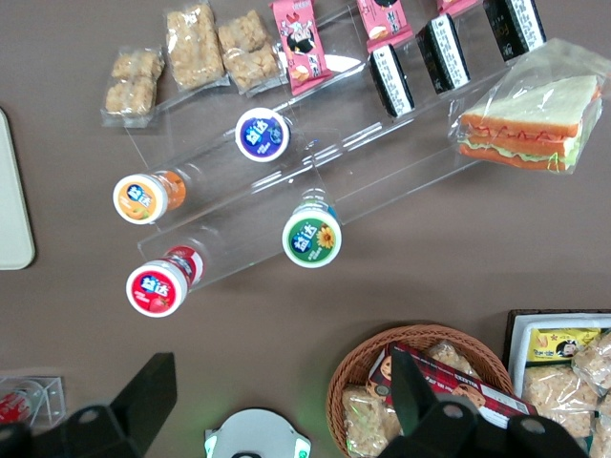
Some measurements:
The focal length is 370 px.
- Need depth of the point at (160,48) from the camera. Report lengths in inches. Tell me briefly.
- Estimated at 20.4 inches.
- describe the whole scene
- A clear divided rack sits on a brownish-grey table with snack packs, pink and black packages, a wrapped sandwich and small containers with colored lids on or around it. Lower right there's a brown woven basket with a red box and wrapped snacks, next to a tray of more packaged food. Black gripper parts and a white rounded device show along the bottom edge.
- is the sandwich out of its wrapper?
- no, still wrapped
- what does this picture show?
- A tabletop seen from above with packaged snacks, a wrapped sandwich and small round-lidded containers around a clear plastic rack, and dark gripper parts along the bottom edge.
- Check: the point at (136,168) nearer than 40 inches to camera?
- yes
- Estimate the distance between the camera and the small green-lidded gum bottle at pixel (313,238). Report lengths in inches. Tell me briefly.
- Looks like 13.4 inches.
